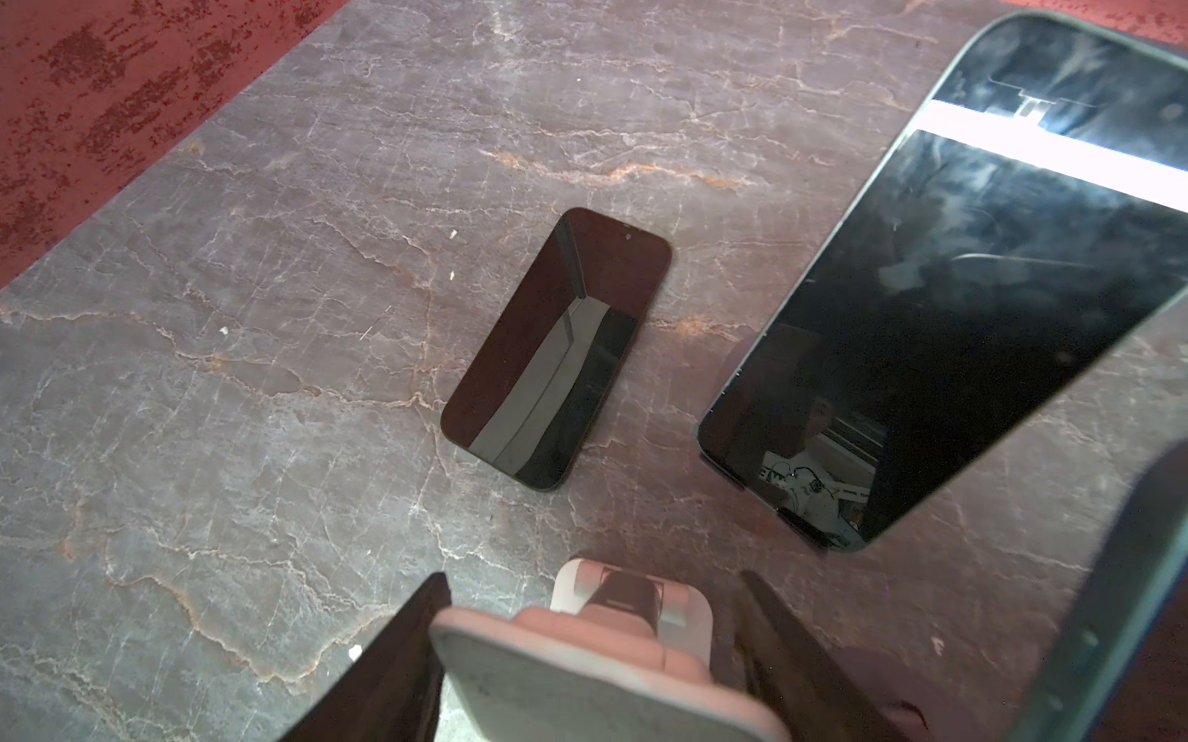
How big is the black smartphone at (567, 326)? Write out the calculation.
Physical size ≈ 14.6 cm
Endpoints: (492, 464), (625, 224)
Size in the image = √((625 - 492)² + (464 - 224)²) = 274 px
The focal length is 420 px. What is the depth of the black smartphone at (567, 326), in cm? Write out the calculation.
Depth = focal length × physical size / size in the image = 420 × 14.6 / 274 = 22.4 cm
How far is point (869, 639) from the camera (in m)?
0.17
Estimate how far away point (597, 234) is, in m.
0.25
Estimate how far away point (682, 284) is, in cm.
24.0
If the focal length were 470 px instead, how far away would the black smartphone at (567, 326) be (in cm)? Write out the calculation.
Depth = focal length × physical size / size in the image = 470 × 14.6 / 274 = 25.0 cm
